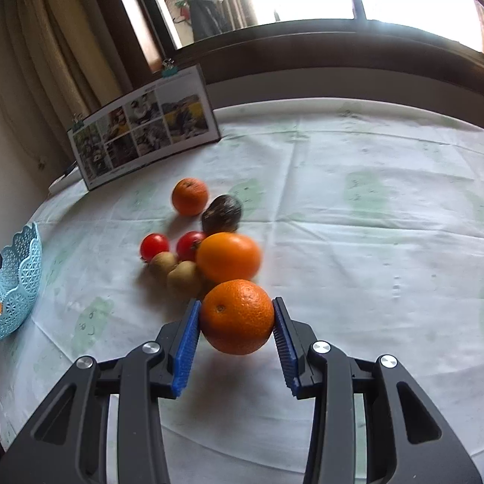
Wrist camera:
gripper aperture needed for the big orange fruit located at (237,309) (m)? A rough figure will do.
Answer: 0.04
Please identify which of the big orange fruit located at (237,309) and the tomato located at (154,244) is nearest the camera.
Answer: big orange fruit
